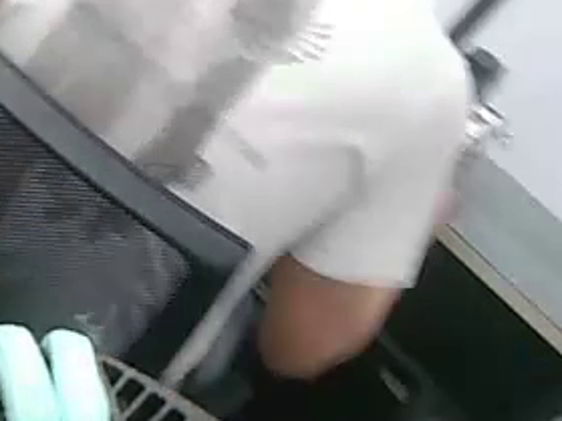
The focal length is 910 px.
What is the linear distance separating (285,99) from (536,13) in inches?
55.20

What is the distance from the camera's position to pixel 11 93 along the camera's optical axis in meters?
0.552

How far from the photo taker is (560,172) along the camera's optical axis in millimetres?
1984

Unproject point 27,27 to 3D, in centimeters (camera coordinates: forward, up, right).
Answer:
(72.3, 15.0, -20.5)

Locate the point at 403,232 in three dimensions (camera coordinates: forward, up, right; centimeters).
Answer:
(78.6, -1.8, 10.0)

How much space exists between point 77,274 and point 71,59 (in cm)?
17.2

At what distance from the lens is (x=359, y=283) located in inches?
31.34

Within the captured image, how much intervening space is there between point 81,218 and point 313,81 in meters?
0.201

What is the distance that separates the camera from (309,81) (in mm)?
693

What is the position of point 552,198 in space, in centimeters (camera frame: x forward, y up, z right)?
(199.4, 2.5, 54.7)

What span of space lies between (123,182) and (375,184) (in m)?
0.240

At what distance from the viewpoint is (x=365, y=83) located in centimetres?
69.9

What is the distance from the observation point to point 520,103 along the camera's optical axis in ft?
6.553

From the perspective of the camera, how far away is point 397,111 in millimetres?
714

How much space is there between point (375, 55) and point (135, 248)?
230mm

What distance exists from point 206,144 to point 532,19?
1.429 m

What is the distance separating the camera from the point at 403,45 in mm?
711

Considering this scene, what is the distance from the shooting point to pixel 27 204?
0.642 m
